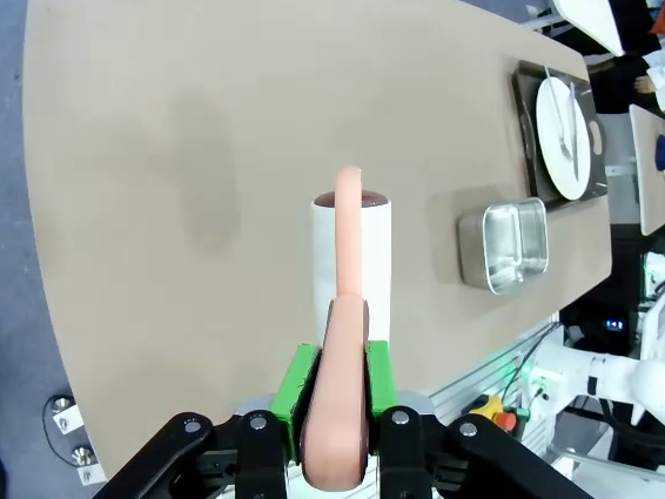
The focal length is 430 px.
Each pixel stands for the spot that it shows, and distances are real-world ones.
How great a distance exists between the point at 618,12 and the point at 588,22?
153.5cm

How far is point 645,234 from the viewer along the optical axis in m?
1.56

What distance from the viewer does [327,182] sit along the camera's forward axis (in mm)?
478

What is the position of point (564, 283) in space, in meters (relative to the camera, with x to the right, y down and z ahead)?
(0.489, 0.071, 0.809)

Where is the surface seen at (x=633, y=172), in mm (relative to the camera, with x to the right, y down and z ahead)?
(1378, -359, 1593)

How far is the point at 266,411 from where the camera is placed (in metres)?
0.11

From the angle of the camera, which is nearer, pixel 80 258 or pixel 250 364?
pixel 80 258

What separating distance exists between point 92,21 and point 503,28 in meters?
0.70

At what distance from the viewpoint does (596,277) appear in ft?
3.02

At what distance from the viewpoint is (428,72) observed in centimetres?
57.3

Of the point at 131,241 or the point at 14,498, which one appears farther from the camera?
the point at 14,498

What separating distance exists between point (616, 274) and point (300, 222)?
1834 millimetres

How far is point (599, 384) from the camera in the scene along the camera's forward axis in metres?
0.84

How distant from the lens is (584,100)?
864mm

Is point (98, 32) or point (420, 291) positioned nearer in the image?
point (98, 32)

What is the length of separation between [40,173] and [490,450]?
0.39 meters

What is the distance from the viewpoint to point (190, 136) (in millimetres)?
389

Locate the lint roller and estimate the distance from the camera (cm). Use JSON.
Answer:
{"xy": [373, 261], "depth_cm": 20.5}
